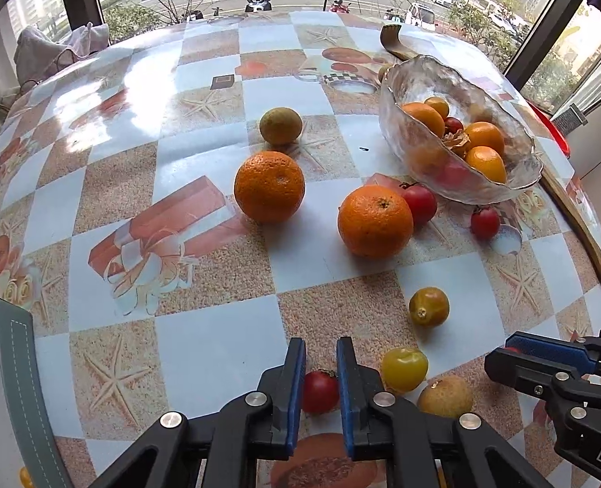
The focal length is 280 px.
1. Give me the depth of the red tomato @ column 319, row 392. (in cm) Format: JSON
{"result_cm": 10.9}
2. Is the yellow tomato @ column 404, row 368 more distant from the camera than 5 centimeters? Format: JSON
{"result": true}
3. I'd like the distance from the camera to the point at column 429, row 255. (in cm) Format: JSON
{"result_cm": 15.2}
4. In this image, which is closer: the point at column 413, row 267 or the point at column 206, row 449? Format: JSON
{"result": "point at column 206, row 449"}
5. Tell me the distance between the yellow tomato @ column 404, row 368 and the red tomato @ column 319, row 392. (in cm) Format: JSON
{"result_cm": 4.0}
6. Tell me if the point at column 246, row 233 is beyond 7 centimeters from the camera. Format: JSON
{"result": true}
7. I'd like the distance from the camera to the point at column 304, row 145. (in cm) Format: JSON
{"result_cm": 18.0}
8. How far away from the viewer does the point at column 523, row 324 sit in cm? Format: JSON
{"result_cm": 13.6}
